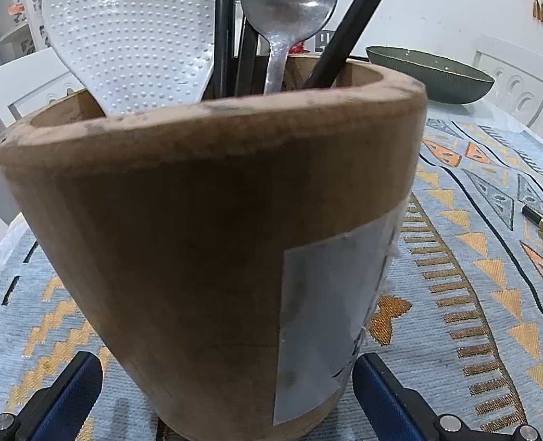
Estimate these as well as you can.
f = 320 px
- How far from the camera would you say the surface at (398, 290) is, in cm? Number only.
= 16.5
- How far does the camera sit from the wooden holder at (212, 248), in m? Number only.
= 0.038
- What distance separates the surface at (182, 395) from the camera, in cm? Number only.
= 6.6
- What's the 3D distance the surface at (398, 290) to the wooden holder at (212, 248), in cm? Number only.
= 15.3
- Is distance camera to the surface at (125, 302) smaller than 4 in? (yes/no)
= yes
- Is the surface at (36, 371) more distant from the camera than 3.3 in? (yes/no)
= yes
